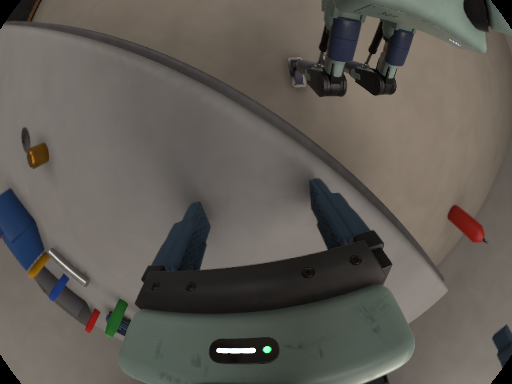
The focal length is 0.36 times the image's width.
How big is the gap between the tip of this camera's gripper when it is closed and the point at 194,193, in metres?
0.057

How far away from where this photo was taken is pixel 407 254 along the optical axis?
0.211 metres

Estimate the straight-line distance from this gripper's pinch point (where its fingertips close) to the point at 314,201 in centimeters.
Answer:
4.8

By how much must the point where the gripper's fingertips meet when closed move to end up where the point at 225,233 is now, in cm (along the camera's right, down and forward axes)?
(-3.1, 3.0, 2.5)

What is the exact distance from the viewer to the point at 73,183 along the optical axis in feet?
0.490

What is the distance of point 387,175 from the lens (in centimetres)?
100.7

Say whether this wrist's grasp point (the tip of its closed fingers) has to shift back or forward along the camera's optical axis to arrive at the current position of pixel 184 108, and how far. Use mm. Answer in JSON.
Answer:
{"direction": "back", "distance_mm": 28}

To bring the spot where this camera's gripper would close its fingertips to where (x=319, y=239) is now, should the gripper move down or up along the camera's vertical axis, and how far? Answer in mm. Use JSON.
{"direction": "down", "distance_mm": 40}

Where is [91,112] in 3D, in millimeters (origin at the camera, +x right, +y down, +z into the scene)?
(-164, -79, 117)

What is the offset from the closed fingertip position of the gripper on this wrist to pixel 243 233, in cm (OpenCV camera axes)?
(-1.3, 3.0, 2.5)

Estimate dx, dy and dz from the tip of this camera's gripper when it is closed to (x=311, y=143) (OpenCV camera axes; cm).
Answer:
(6.0, -6.4, 3.6)

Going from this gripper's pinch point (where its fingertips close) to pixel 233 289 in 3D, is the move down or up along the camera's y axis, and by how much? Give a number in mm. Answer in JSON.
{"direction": "down", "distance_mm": 22}

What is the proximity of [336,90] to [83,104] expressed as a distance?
557mm

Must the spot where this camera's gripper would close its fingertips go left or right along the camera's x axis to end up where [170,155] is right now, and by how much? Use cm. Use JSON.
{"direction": "left", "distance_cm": 7.3}

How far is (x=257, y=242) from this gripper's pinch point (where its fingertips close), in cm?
5.1

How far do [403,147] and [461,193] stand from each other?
4.395ft

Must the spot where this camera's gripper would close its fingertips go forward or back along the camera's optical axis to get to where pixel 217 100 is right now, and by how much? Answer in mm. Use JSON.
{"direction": "back", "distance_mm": 27}

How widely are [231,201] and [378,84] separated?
59.1 centimetres

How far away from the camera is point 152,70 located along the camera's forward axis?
109mm

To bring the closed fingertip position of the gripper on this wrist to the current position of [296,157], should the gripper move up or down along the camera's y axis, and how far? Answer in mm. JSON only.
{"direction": "up", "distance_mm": 39}
